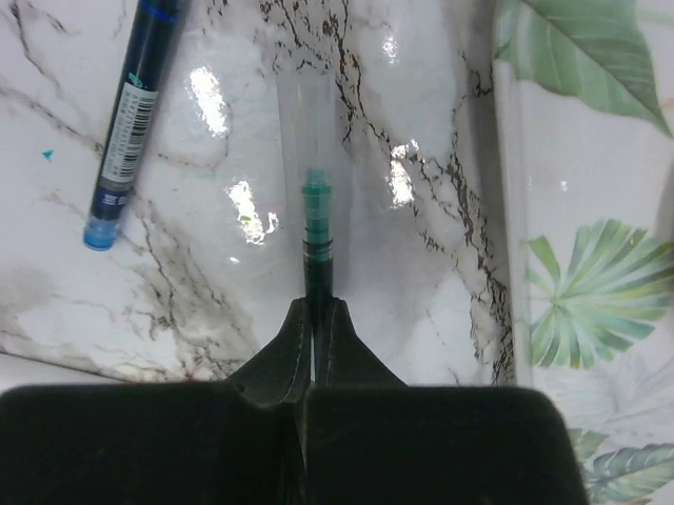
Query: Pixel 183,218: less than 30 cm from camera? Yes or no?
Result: Yes
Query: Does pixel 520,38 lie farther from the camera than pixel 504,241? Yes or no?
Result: No
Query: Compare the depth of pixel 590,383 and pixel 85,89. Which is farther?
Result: Pixel 590,383 is the more distant one.
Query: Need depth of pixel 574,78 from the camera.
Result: Maybe 11.3 cm.
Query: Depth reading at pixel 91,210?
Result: Depth: 12.9 cm.
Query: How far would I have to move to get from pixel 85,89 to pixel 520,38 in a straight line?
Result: Just about 12.0 cm.
